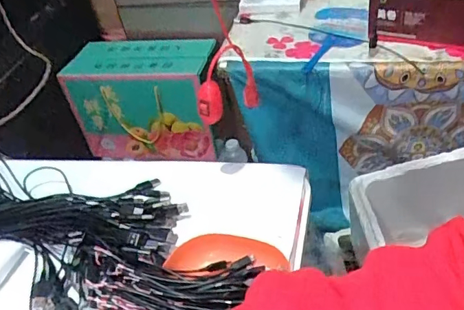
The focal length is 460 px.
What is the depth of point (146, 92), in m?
1.002
